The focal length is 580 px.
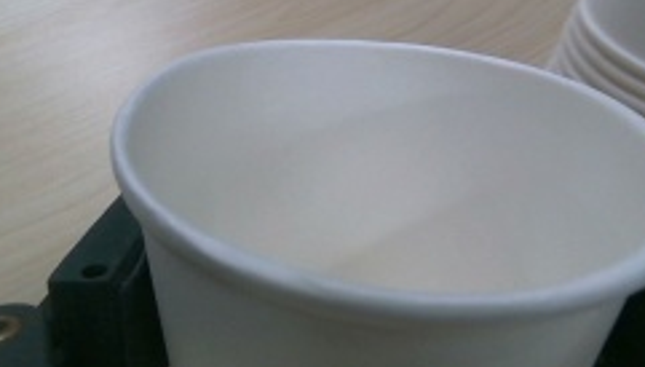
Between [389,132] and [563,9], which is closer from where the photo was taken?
[389,132]

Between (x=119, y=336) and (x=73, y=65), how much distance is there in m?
0.260

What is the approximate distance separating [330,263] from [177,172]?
34 millimetres

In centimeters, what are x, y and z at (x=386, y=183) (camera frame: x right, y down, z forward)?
(1.1, 0.0, 9.6)

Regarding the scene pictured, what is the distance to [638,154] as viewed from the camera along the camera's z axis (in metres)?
0.072

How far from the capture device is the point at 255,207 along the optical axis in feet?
0.302

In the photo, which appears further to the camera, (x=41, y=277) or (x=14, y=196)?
(x=14, y=196)

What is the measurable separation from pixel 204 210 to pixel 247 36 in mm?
261

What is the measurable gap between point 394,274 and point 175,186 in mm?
42

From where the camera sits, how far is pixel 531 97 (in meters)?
0.085

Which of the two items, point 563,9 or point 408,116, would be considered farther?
point 563,9

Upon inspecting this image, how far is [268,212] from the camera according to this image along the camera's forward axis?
0.094 metres

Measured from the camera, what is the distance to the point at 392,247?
0.099 meters

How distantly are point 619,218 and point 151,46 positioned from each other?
0.284m

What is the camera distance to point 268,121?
89mm

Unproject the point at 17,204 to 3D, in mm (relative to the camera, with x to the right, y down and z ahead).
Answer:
(-124, 9, 233)

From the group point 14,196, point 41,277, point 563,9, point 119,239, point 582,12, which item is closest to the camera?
point 119,239

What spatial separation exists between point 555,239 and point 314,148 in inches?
1.51

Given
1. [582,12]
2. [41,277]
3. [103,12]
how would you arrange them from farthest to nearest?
[103,12] → [41,277] → [582,12]

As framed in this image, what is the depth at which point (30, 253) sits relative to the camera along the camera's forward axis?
0.219 m

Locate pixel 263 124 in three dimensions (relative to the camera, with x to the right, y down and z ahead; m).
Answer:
(-0.009, -0.009, 0.089)

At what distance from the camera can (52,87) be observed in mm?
282

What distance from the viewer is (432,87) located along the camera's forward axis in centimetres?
9.1
